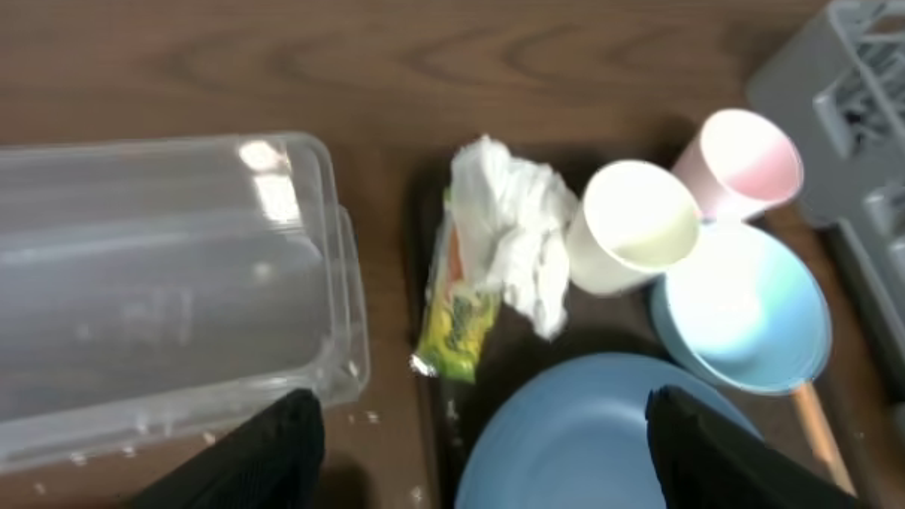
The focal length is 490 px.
Input: How should I move — left/right, up/down — so the gripper aims at the deep-blue plate near (562,451), in centimetres? Digits only. Count right and up as positive.
Output: (5.3, -18.7)
Input: How far must the fingertips go to be at the pink cup near (738,167), in centimetres? Digits only.
Output: 35.0
Input: From the wrist camera view, how far is the white cup near (635,226) from the fingertips, in centimetres? Digits only.
Output: 26.5
Input: how far is the hand from the light-blue bowl near (738,302) at the finger tips
Measure in centimetres. Digits only.
Output: 34.4
Input: Tell me how much farther the gripper must advance to line up with the deep-blue plate near (562,451). Measure in centimetres. Digits only.
Output: 15.1
